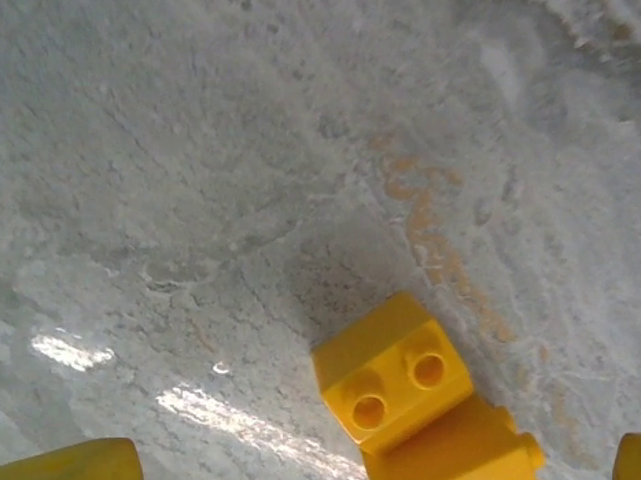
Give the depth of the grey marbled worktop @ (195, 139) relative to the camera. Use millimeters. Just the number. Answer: 138
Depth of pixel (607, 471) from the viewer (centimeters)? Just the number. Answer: 16.2
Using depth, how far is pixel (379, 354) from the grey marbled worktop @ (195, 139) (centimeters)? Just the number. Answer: 7.0
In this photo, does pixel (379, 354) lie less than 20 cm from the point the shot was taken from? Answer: yes
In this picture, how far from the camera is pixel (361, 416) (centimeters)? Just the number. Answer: 11.8
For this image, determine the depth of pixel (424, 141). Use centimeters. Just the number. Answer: 14.3
